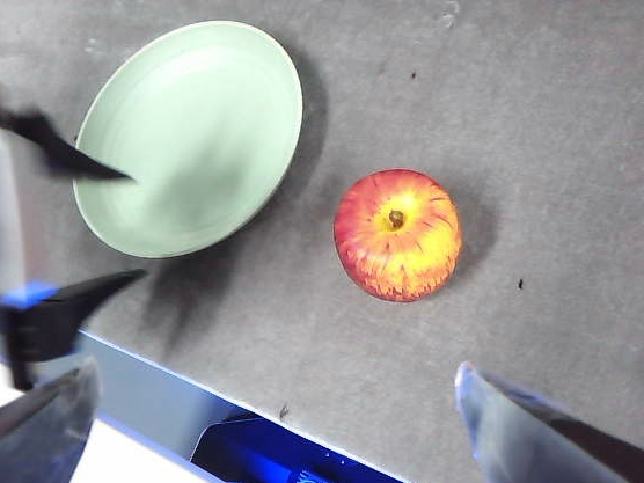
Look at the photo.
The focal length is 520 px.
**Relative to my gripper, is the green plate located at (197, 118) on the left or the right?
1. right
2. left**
2. left

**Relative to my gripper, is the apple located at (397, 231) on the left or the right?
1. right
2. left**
1. right

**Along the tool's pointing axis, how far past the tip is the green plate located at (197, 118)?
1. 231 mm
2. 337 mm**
2. 337 mm

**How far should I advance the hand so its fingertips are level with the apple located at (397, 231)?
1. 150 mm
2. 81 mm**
1. 150 mm

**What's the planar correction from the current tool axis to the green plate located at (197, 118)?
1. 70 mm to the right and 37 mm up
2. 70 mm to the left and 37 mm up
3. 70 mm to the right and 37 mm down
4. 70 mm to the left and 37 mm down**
2. 70 mm to the left and 37 mm up

